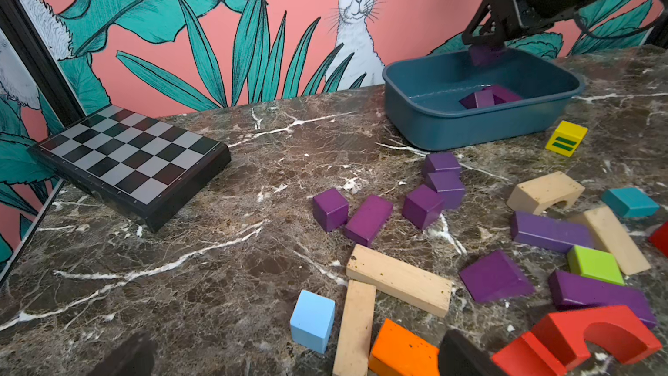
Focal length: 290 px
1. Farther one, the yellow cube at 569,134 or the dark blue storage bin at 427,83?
The dark blue storage bin.
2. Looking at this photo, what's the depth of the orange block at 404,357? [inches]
~8.1 in.
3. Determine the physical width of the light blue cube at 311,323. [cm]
~3.2 cm.
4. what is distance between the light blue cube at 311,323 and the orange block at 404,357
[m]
~0.068 m.
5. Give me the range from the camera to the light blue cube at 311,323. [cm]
~22.5 cm.
